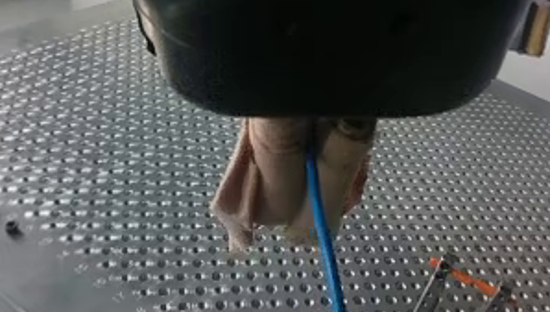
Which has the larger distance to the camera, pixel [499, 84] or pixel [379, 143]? pixel [499, 84]
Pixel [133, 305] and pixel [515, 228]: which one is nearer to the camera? pixel [133, 305]
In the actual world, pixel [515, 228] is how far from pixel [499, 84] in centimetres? 34.3 centimetres
